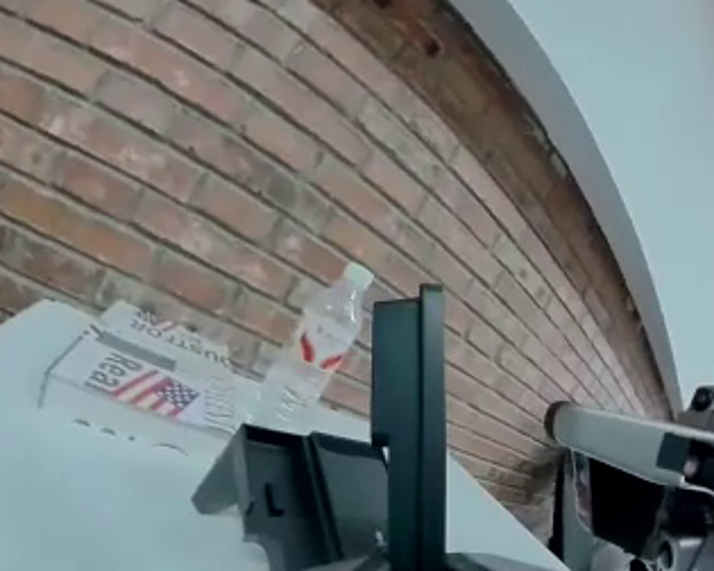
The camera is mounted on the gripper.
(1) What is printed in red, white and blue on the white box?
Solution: An American flag design
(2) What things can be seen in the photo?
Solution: There is a clear plastic bottle, a white box, a white table, a brick wall, and some black gripper and machine parts.
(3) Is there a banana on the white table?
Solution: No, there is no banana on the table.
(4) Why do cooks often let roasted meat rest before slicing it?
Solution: Resting helps the meat hold on to its juices when it is cut.
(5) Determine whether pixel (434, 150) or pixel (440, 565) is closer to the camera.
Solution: Pixel (440, 565)
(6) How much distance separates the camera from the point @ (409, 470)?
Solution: 89 millimetres
